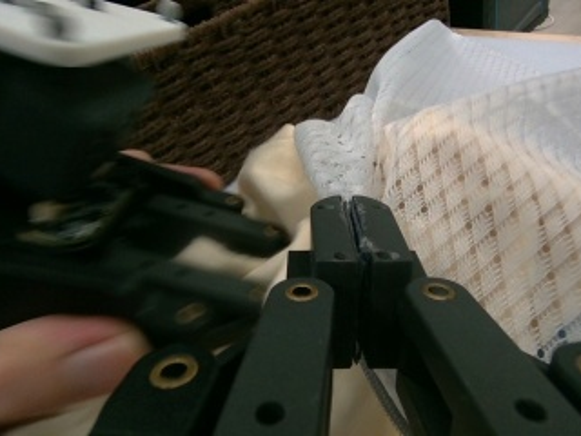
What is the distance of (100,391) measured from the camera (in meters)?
0.092

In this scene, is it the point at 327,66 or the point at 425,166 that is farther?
the point at 327,66

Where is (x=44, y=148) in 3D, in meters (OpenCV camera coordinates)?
(-0.047, -0.013, 0.080)

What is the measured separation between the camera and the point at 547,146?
0.170 metres

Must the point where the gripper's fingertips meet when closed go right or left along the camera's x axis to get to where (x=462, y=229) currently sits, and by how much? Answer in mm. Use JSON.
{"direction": "right", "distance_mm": 50}

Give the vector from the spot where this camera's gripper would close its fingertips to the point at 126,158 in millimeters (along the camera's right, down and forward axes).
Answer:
(-71, -27, 19)

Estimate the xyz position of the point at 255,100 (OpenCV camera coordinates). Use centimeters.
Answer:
(-2.8, -9.4, 32.2)

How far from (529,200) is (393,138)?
6.1 cm

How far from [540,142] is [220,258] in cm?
15.0

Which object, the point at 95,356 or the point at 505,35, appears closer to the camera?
the point at 95,356

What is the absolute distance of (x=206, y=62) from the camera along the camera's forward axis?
289mm

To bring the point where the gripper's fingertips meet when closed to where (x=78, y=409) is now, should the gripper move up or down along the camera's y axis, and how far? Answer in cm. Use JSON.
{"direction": "down", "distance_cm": 3.5}

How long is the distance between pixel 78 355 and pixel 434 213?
12.7cm

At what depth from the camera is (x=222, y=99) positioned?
0.309m

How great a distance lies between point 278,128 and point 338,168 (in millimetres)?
208

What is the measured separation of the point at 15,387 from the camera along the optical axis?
8.8 centimetres

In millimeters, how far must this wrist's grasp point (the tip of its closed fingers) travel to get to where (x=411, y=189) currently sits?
59

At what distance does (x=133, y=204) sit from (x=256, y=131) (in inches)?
9.12

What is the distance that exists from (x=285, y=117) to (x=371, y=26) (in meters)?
0.117

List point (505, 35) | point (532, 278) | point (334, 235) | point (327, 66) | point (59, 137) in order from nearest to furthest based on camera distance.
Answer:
point (59, 137)
point (334, 235)
point (532, 278)
point (327, 66)
point (505, 35)

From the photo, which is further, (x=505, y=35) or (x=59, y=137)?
(x=505, y=35)

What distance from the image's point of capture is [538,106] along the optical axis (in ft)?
0.578

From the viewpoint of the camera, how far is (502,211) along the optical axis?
0.153m

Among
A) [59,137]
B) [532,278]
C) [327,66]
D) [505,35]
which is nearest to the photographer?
[59,137]

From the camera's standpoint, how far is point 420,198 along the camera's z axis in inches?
6.14

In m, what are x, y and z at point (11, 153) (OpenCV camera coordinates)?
(-0.054, -0.013, 0.081)

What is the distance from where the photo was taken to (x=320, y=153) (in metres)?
0.151
